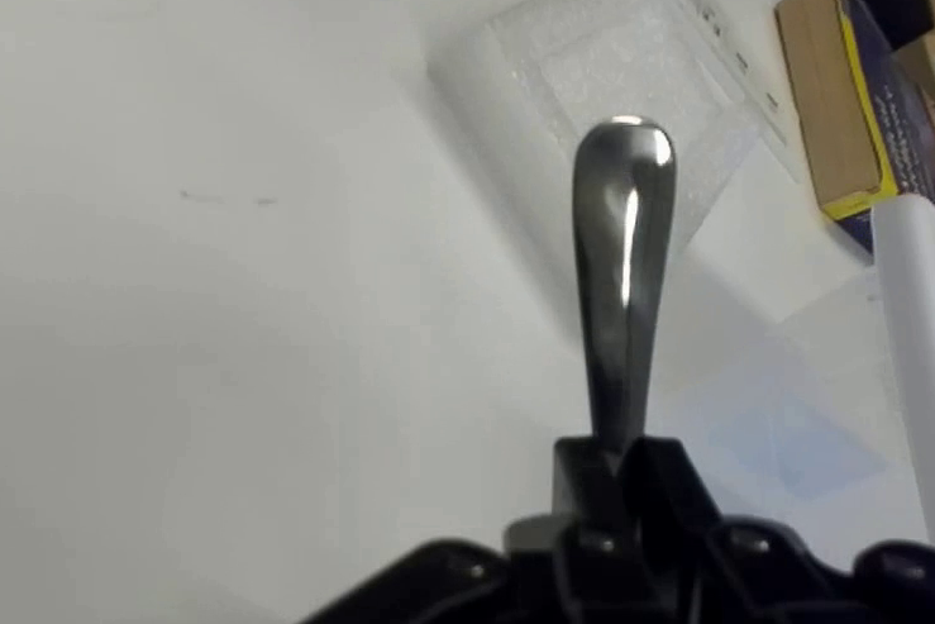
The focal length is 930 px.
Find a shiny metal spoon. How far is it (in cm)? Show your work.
Position in the image: (623, 157)
Opposite edges: (578, 284), (660, 288)
Size in pixels = √((660 - 578)² + (288 - 284)²) = 82 px
True size ≈ 1.6 cm
Depth = focal length × true size / size in pixels = 930 × 1.6 / 82 = 18.1 cm
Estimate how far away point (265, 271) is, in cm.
25.1
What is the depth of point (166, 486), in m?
0.209
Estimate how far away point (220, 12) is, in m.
0.269
